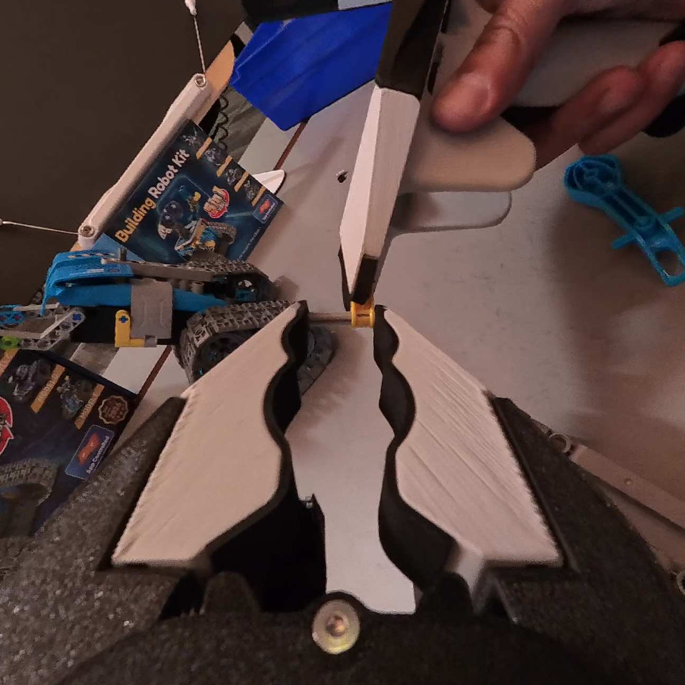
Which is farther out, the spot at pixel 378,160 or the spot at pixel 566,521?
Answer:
The spot at pixel 378,160.
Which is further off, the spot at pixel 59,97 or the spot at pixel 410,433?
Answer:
The spot at pixel 59,97.
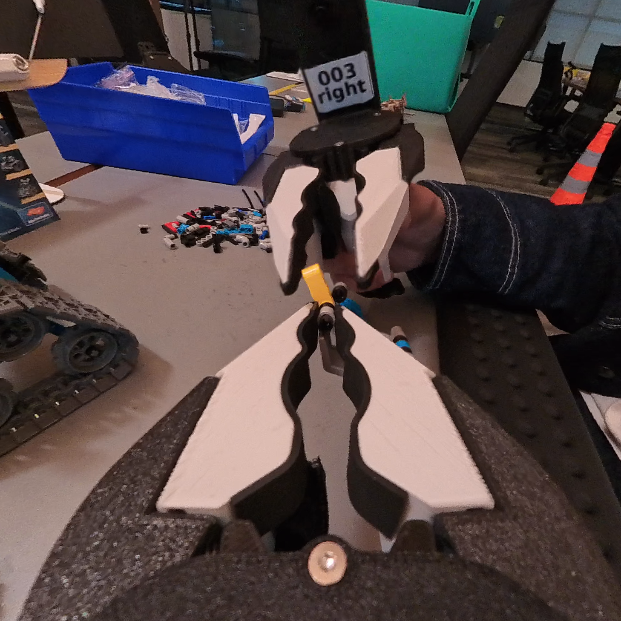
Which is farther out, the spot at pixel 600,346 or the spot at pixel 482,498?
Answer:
The spot at pixel 600,346.
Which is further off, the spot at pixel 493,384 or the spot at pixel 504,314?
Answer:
The spot at pixel 504,314.
